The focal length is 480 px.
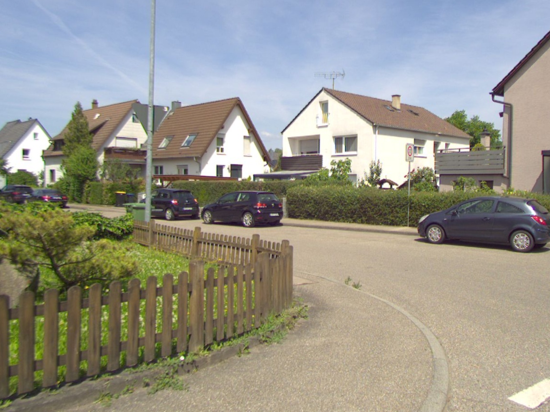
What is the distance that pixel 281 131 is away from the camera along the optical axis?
38.1 metres

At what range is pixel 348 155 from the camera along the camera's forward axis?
107ft

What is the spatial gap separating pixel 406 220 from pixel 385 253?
7.14 metres

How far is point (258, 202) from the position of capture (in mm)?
19752

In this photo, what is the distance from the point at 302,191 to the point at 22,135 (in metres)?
55.9

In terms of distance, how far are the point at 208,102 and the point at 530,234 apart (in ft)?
120

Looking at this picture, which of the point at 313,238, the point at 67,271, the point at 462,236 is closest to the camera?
the point at 67,271

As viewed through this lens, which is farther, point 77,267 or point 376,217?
point 376,217

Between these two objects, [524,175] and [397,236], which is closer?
[397,236]

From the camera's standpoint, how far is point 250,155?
43965mm

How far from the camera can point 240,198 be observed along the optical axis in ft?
68.2

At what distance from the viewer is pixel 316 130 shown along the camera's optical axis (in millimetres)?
35064

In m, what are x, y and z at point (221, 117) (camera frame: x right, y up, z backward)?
(-4.51, 7.29, -41.24)

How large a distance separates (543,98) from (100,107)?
145 feet

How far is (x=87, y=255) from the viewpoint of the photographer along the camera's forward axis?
17.7 feet

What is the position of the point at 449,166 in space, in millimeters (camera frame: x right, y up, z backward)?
(8996, 1937, -23944)

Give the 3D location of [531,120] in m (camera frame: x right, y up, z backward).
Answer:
(11.33, 3.62, -20.28)

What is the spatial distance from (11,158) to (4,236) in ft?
220

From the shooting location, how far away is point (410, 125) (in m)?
33.2

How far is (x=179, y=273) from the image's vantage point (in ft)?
23.8

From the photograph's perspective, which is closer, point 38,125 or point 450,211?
point 450,211

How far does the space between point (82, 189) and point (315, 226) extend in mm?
24340

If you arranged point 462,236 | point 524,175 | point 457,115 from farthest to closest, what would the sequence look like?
point 457,115
point 524,175
point 462,236
